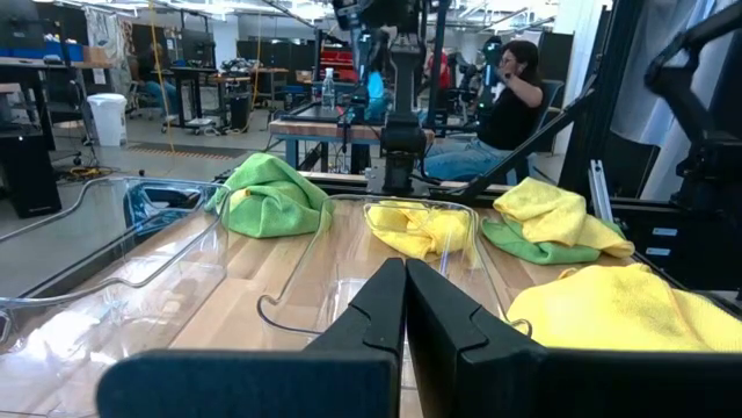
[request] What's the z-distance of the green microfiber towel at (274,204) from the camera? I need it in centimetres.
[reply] 56.6 centimetres
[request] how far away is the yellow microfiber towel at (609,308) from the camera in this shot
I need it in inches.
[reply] 12.0 inches
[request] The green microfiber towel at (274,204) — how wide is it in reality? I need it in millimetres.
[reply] 169 millimetres
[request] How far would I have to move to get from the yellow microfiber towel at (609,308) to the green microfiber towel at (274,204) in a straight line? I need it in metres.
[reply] 0.440 metres
